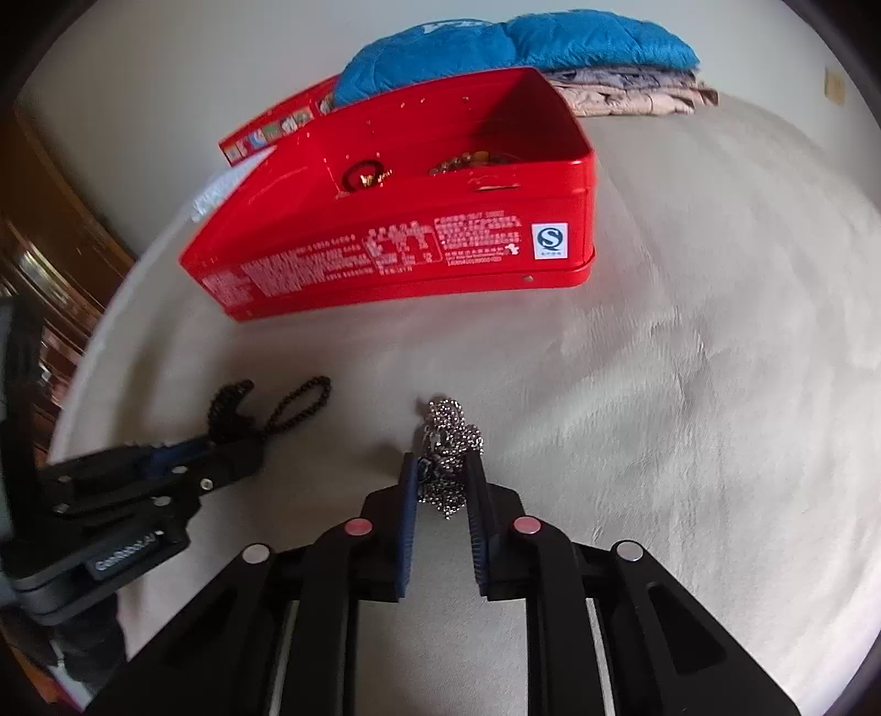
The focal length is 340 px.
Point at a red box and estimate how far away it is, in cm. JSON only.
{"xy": [292, 242], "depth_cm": 14.9}
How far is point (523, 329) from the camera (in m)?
0.150
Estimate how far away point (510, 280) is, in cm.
15.8
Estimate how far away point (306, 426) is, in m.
0.157
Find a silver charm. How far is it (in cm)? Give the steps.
Position in the image: (447, 436)
Edge pixels: (442, 513), (458, 403)
Size in pixels = sqrt((458 - 442)**2 + (513 - 403)**2) = 111 px
Actual size ~ 4.4 cm
Distance from the camera = focal length * actual size / size in pixels = 340 * 4.4 / 111 = 13.5 cm
